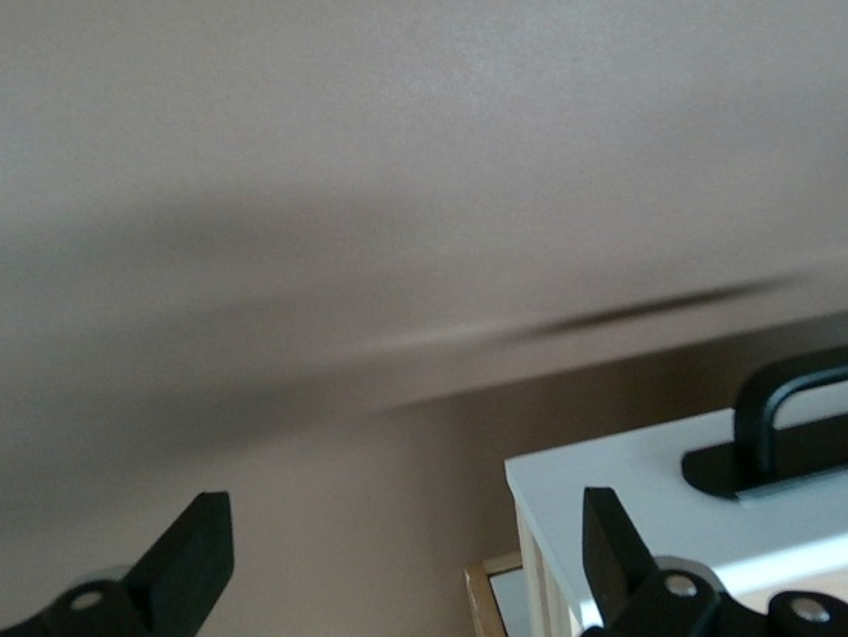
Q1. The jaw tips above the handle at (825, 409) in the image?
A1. no

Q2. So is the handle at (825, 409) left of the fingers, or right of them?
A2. right

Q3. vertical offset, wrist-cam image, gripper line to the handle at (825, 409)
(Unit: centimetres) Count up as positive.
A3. 0.3

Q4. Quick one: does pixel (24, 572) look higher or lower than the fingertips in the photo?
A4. lower

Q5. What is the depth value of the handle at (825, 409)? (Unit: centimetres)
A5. 23.2

